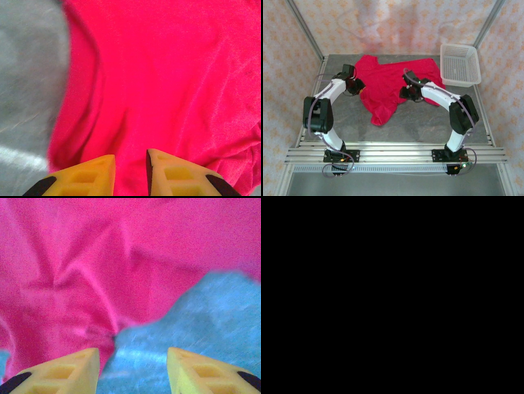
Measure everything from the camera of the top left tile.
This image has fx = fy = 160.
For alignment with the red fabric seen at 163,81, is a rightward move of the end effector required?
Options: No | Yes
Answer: Yes
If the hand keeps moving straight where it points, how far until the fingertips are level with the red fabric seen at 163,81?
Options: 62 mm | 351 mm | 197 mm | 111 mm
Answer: 111 mm
